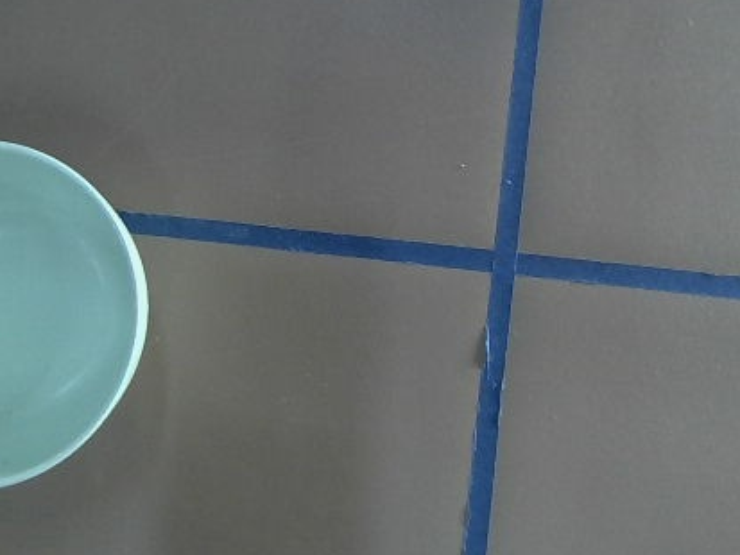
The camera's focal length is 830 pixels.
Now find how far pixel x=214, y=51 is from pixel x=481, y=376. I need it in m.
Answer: Approximately 0.192m
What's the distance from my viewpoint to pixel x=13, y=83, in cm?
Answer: Approximately 38.5cm
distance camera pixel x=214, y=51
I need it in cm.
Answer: Approximately 37.9cm
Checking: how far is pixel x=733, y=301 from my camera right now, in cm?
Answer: Approximately 36.2cm
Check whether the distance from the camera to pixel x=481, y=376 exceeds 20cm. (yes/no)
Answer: Yes
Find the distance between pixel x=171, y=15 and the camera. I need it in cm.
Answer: Approximately 38.1cm
